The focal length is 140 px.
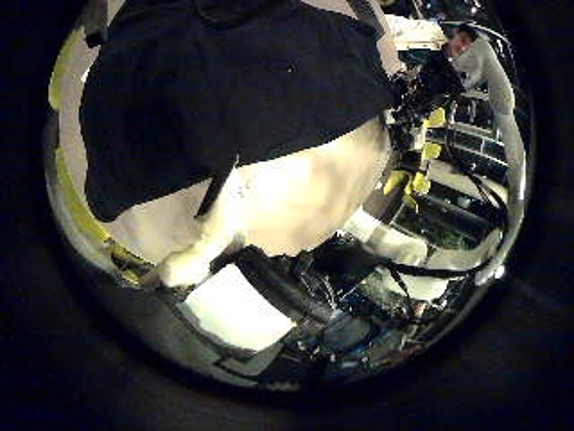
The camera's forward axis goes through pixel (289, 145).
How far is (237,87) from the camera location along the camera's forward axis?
0.130 m

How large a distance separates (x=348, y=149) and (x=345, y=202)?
0.464 feet

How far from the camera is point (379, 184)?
2.021 metres

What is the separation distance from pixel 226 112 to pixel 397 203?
4476mm

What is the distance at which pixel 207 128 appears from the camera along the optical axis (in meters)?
0.122

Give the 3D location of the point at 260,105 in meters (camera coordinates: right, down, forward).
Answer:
(-0.031, -0.045, 0.145)

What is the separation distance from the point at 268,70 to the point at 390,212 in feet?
14.621

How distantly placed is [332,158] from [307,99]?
0.433ft

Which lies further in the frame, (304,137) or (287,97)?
(304,137)

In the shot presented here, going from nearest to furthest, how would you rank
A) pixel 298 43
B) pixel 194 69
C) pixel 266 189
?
pixel 194 69
pixel 298 43
pixel 266 189

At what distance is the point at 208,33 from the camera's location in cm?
10.1

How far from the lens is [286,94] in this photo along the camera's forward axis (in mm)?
158

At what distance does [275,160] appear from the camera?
19.7 cm

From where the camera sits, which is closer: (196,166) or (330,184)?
(196,166)

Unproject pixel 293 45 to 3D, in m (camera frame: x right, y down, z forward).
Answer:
(0.005, -0.129, 0.151)

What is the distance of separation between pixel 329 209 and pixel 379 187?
2.438m

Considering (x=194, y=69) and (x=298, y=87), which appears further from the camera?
(x=298, y=87)

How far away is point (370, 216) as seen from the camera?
15.77 inches

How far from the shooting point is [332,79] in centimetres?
19.0

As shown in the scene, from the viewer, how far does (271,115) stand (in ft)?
0.507

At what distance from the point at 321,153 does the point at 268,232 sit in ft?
0.574

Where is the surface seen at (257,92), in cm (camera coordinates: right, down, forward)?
(-3.5, -5.8, 14.1)

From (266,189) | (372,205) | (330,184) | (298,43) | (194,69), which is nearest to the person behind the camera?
(194,69)
